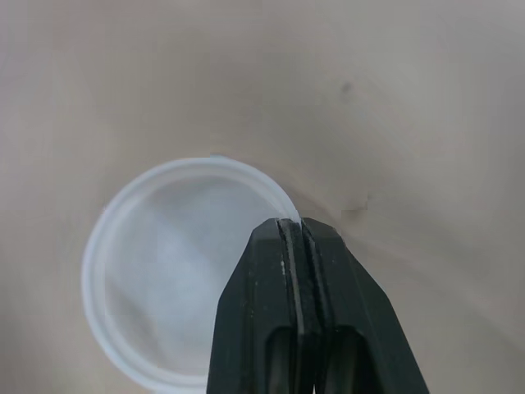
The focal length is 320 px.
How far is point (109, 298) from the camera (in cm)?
10.0
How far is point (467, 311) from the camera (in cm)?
9.0
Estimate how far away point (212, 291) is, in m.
0.104
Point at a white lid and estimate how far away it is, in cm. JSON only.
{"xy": [166, 244], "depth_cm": 10.4}
